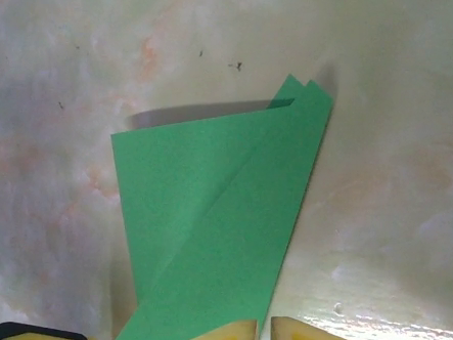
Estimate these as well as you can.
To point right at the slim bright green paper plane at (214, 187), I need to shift 0.6 inches to the left and 0.5 inches up.
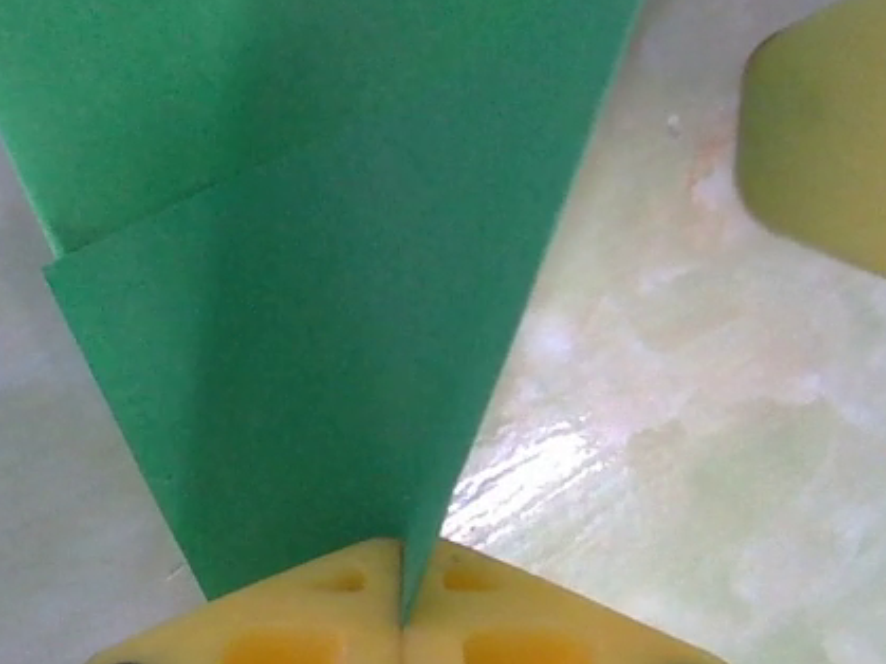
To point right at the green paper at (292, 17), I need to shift 0.5 inches to the left and 2.1 inches up.
